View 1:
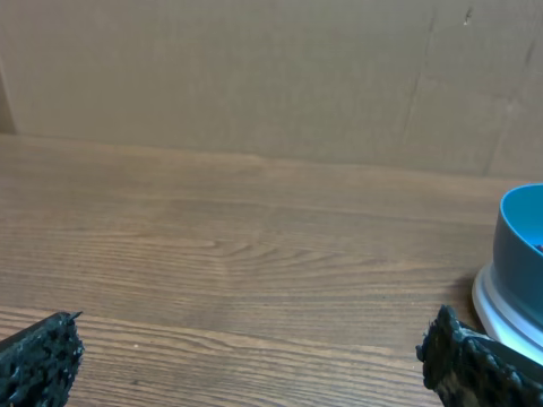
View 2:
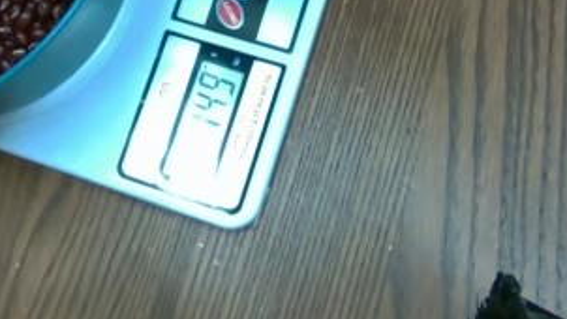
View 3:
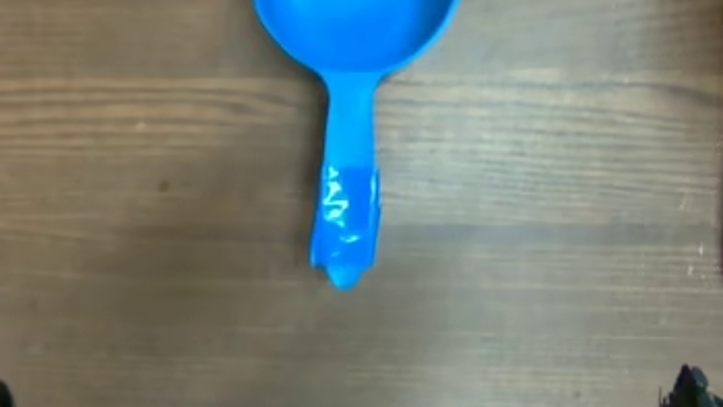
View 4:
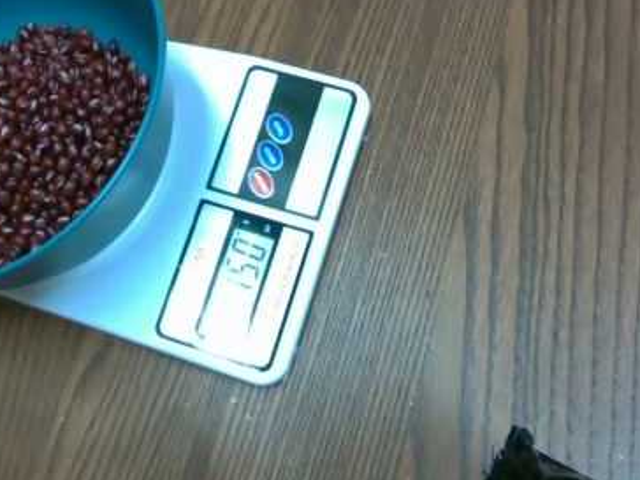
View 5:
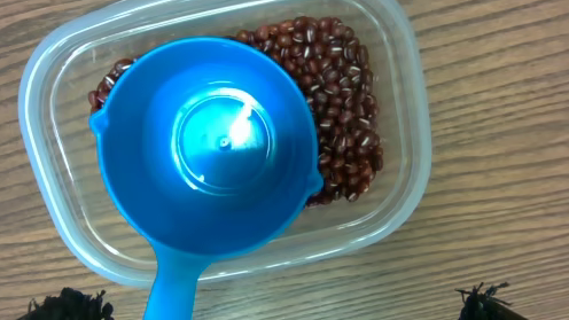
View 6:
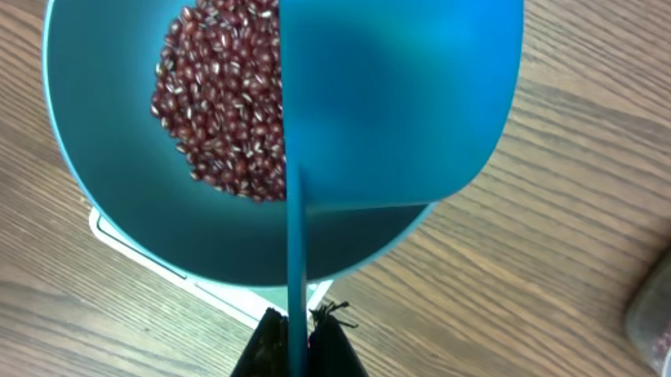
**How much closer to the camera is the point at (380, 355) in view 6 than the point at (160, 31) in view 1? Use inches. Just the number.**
9.8

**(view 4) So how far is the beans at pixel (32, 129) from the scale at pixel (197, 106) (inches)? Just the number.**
3.2

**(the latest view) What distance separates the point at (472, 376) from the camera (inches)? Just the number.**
11.2

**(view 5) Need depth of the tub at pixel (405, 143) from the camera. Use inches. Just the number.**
6.0

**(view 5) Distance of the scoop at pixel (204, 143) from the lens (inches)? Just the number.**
7.2

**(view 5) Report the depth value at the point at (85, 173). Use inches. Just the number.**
6.5

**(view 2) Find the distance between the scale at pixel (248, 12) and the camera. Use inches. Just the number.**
10.5

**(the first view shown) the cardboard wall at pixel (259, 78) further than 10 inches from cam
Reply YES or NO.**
YES

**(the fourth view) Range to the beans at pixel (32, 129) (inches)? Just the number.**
9.5

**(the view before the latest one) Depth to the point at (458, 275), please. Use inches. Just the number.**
9.4

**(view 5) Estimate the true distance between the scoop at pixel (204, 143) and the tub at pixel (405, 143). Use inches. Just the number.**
3.7

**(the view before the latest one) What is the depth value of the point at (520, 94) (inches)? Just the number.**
8.6

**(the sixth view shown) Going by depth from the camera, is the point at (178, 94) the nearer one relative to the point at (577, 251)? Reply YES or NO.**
YES

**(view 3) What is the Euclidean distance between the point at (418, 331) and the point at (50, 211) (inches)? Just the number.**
7.3

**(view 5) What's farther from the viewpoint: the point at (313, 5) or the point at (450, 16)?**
point at (450, 16)

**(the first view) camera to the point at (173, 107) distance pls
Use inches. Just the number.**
23.3

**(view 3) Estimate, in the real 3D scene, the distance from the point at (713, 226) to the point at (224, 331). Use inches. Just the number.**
9.3

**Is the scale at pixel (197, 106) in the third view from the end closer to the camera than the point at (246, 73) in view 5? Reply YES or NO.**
NO

